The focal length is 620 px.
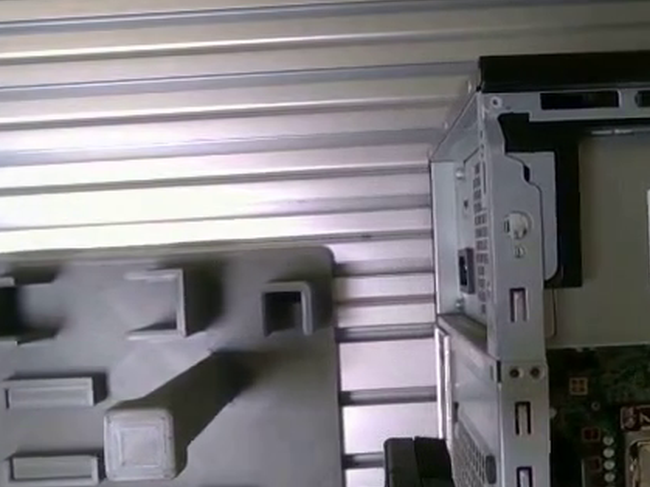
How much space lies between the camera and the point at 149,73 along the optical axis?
38.7cm

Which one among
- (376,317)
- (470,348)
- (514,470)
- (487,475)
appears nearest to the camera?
(514,470)

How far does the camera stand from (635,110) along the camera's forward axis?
204 mm

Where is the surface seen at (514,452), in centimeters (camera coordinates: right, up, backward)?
(6.3, -7.0, -19.8)

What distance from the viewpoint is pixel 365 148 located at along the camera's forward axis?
37.6cm

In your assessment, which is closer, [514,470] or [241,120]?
[514,470]

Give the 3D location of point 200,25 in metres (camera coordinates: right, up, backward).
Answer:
(-0.075, 0.133, -0.385)

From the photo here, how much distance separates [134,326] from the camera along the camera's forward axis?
1.232ft

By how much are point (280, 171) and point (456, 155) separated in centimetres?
11.0

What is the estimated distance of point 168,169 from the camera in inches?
15.14

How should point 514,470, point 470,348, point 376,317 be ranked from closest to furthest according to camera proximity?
point 514,470, point 470,348, point 376,317

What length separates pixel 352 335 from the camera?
0.375 m

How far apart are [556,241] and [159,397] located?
16.6 cm

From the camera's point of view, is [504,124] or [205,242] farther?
[205,242]

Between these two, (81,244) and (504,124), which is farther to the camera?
(81,244)

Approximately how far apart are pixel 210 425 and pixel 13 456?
0.120 m

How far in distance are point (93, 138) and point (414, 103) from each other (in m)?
0.198

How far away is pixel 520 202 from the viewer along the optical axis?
0.657 feet

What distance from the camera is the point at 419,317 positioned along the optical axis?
371 mm

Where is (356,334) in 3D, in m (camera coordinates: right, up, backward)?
(0.019, -0.056, -0.375)

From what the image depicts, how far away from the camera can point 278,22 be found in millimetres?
382

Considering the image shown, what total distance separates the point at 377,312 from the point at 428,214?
0.220 ft

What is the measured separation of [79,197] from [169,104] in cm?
8.0
